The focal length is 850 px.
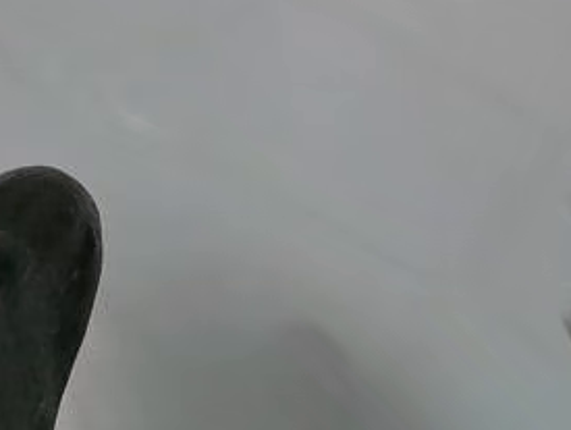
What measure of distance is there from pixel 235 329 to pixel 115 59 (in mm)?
96

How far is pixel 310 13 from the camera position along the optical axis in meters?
0.291

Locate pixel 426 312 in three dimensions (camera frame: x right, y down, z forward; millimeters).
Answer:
(32, 22, 192)

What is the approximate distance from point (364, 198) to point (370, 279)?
0.030m

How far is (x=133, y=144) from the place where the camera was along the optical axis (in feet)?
0.669

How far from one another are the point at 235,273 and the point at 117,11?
0.108m

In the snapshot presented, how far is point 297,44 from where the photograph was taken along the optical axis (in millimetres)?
271

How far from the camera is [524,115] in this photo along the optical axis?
285 mm

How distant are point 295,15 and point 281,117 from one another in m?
0.066

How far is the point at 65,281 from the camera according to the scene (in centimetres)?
8.8

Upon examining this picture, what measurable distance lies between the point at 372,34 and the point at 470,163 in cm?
7.2

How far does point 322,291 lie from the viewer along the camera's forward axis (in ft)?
0.614

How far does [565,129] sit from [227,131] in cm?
13.1

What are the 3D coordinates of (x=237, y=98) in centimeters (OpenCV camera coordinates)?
(-1.3, -3.3, 23.5)

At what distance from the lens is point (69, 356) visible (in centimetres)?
9.3

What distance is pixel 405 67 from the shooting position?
0.931 ft

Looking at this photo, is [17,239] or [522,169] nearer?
[17,239]

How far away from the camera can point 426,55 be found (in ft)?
0.974

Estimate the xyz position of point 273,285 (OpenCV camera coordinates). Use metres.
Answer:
(-0.002, 0.015, 0.183)
